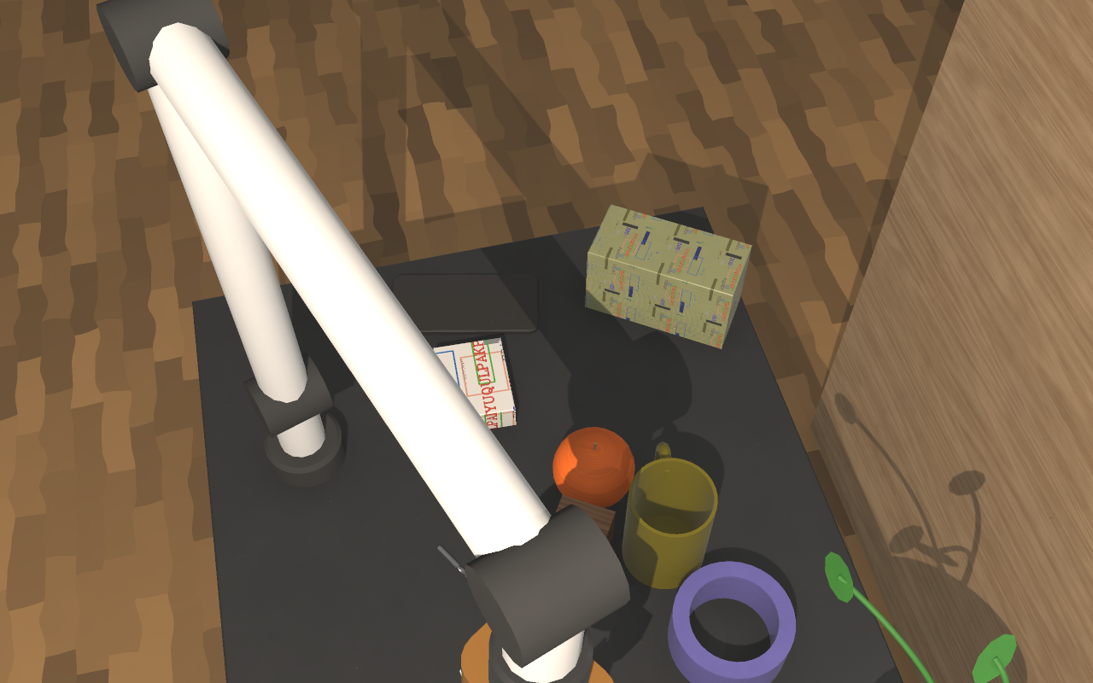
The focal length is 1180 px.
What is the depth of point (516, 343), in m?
1.22
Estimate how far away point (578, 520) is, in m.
0.57
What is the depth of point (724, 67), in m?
2.34
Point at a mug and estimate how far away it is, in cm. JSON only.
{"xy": [668, 510], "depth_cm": 109.8}
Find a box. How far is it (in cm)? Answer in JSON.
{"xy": [482, 378], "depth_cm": 116.2}
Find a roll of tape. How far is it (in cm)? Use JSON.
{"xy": [747, 592], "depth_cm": 104.2}
